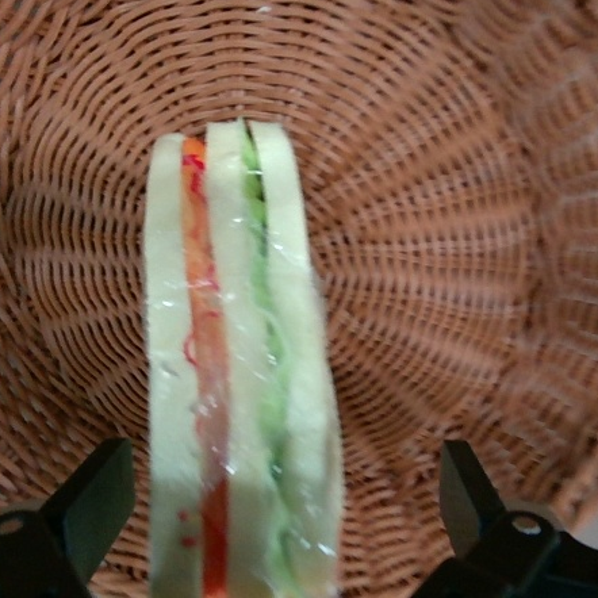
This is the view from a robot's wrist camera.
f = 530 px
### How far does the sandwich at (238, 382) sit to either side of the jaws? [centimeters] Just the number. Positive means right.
-1.2

